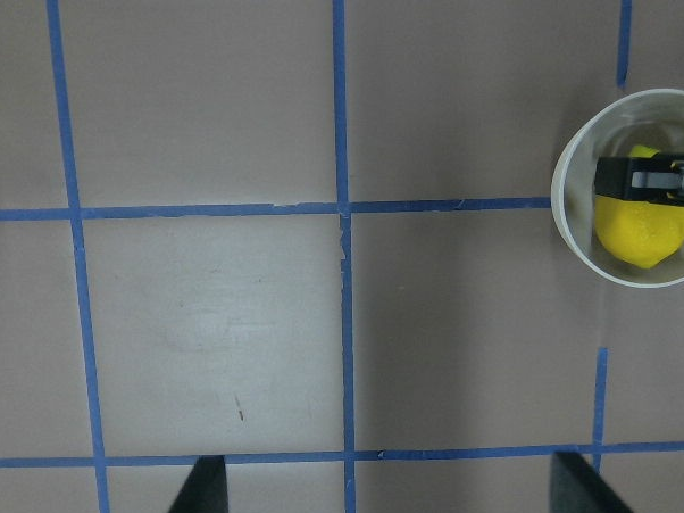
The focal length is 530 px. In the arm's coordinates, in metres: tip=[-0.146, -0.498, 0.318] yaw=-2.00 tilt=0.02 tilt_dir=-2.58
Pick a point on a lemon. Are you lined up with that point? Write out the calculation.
Lemon: at (642, 232)
Spot straight below the gripper: (353, 293)
Gap right in the image ≈ 0.234 m
Gap up in the image ≈ 0.052 m
Image right, in the arm's axes = (cos(yaw), sin(yaw)) = (cos(-2.00), sin(-2.00)) = (-0.416, -0.909)
Image up, in the arm's axes = (-sin(yaw), cos(yaw)) = (0.909, -0.416)
Move = gap right · image right + gap up · image up = 0.234 · (-0.416, -0.909) + 0.052 · (0.909, -0.416) = (-0.050, -0.234) m
New position = tip + move = (-0.146, -0.498) + (-0.050, -0.234) = (-0.196, -0.732) m
Distance to move = √((-0.050)² + (-0.234)²) = 0.239 m
Lined up (within 0.02 m)? 0.239 ≥ 0.02, so no
